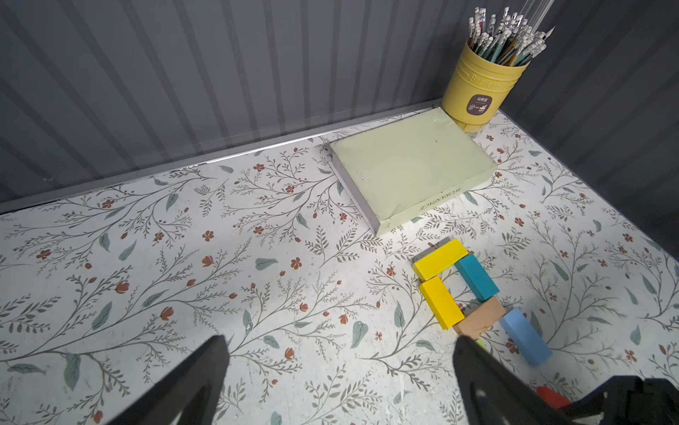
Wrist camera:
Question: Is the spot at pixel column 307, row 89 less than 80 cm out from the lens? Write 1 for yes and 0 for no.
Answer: 1

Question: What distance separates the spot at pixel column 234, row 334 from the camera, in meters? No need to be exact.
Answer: 0.30 m

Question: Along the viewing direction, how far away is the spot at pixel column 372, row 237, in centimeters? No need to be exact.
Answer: 39 cm

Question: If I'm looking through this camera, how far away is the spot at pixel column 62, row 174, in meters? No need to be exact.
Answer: 0.40 m

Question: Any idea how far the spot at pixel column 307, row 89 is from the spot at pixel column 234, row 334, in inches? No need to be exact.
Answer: 16 in

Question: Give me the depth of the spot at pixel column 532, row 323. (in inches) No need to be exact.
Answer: 13 in

